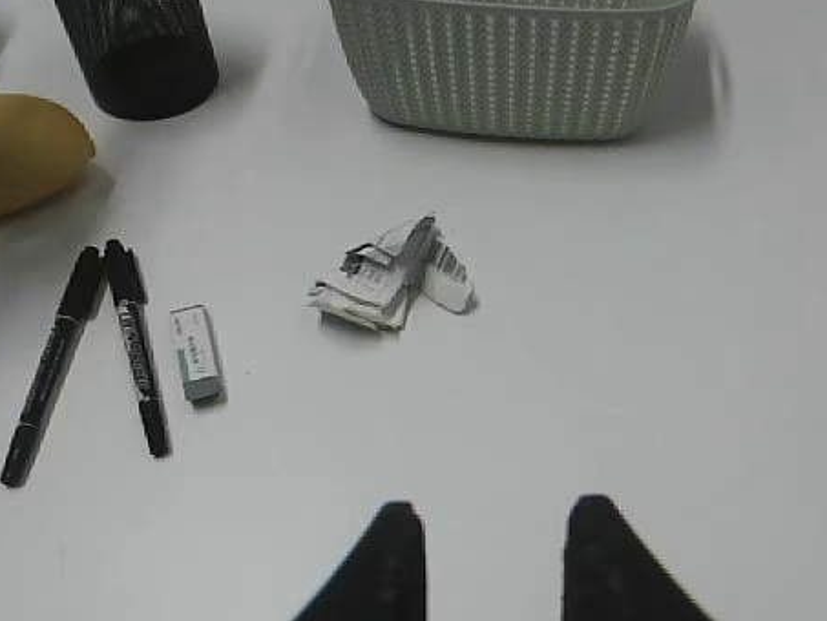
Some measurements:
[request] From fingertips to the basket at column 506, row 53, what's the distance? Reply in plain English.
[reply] The distance separating the basket at column 506, row 53 from the fingertips is 39.3 cm.
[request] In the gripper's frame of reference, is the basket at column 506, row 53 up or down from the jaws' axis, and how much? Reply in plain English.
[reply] For the arm to point straight at the basket at column 506, row 53, its up/down shift in the tool frame is 3.7 cm up.
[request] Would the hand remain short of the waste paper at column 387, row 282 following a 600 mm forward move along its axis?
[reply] No
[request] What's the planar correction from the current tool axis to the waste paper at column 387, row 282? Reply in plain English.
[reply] To center the waste paper at column 387, row 282 on the tool axis, the gripper moves 4.8 cm to the left and 5.8 cm down.
